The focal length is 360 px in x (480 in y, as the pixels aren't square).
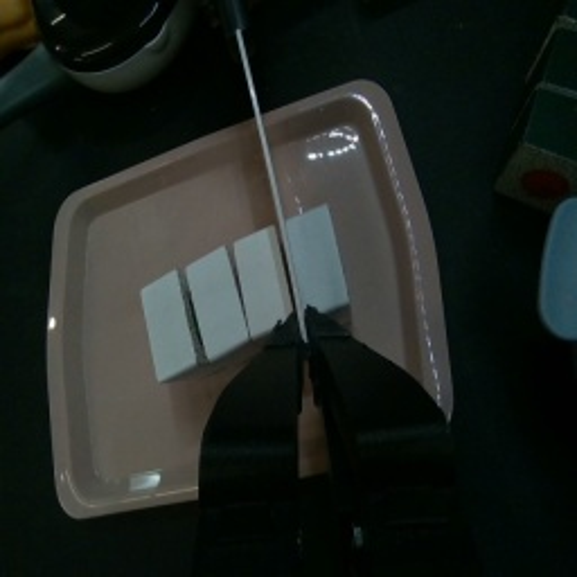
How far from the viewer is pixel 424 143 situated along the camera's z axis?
0.650ft

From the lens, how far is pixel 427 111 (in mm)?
202

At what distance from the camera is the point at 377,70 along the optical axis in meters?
0.213

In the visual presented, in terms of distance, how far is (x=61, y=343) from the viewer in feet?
0.672

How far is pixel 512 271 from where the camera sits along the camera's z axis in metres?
0.175

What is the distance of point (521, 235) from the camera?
0.178 metres
